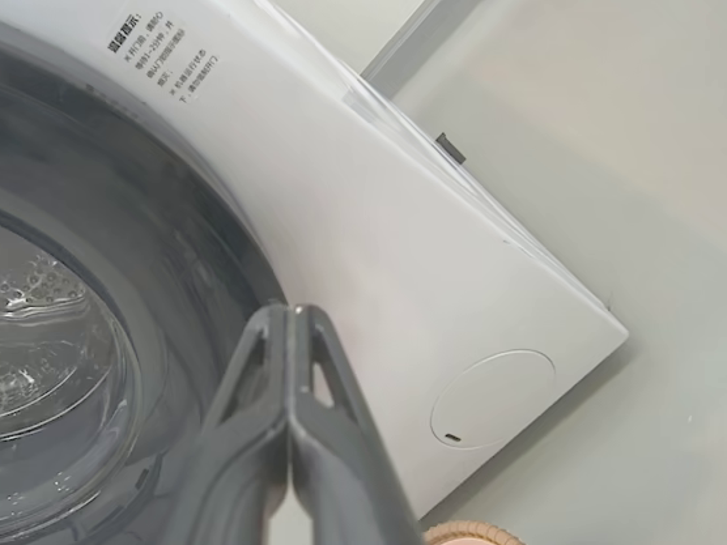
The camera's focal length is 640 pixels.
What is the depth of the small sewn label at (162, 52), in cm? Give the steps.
True span ≈ 3.2 cm
Edge pixels: (144, 77), (184, 25)
Span in the image = √((184 - 144)² + (77 - 25)²) = 66 px
Depth = focal length · true span / span in the image = 640 · 3.2 / 66 = 31.0 cm
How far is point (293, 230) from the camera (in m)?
0.393
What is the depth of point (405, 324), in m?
0.458
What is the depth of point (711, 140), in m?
0.569
